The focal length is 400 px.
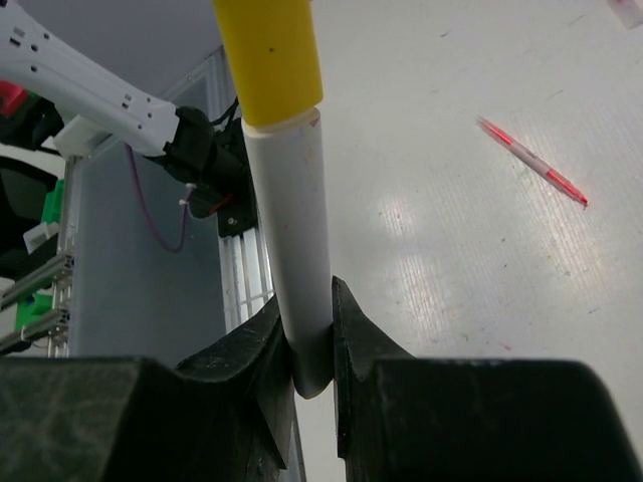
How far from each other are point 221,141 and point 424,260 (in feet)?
1.31

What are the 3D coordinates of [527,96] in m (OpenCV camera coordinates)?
(0.210, -0.151, 0.416)

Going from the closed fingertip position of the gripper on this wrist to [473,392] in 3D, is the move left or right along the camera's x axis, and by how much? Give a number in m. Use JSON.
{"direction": "right", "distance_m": 0.017}

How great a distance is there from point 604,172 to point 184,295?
569 millimetres

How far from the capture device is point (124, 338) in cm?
67.8

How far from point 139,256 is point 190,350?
235mm

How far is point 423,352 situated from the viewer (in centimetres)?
40.5

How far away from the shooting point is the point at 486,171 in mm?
419

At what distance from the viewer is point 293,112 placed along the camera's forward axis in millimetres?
62

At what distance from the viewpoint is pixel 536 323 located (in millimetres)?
358

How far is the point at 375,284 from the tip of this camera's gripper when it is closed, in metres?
0.31

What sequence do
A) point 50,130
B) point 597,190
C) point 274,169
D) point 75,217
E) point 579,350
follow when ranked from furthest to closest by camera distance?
point 50,130 > point 75,217 > point 597,190 > point 579,350 > point 274,169

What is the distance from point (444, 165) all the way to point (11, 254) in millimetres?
1451

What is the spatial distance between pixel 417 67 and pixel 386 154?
4.72 inches

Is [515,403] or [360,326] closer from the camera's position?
[515,403]

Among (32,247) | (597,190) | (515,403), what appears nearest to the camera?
(515,403)

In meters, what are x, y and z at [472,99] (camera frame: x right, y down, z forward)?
(0.163, -0.159, 0.449)

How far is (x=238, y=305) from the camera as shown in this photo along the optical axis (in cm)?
55.4

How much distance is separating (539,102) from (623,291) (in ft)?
0.67

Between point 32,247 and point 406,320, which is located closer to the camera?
point 406,320

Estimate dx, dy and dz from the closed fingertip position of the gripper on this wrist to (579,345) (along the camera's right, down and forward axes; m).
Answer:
(0.219, 0.073, 0.187)

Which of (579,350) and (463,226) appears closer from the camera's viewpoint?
(579,350)

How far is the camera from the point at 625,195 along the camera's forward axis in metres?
0.35

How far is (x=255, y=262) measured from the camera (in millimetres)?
558

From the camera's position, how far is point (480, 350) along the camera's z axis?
0.38m

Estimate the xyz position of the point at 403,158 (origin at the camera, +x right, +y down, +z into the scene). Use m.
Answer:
(0.089, -0.098, 0.478)

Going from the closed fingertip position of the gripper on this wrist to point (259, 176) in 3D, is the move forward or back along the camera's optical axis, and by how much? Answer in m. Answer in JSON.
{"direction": "back", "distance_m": 0.079}
